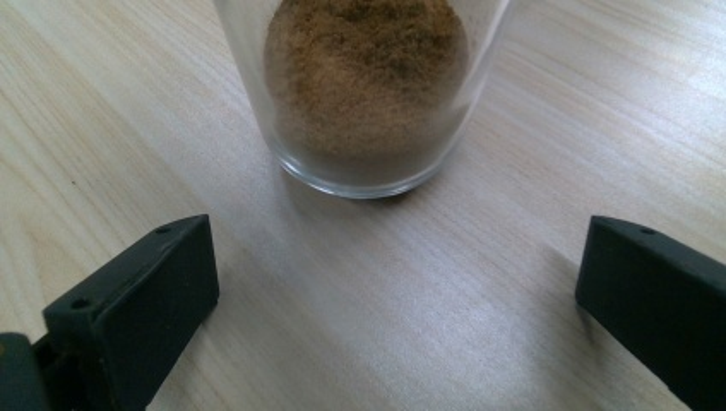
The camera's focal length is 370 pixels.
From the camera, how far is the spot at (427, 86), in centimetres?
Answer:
9.8 centimetres.
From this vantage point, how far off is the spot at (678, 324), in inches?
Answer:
2.9 inches.
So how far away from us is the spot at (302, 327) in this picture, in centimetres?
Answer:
12.6 centimetres.
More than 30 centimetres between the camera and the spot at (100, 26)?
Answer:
No.
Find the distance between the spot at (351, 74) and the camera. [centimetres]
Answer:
9.4 centimetres.
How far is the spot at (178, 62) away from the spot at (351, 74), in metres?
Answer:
0.131 metres.
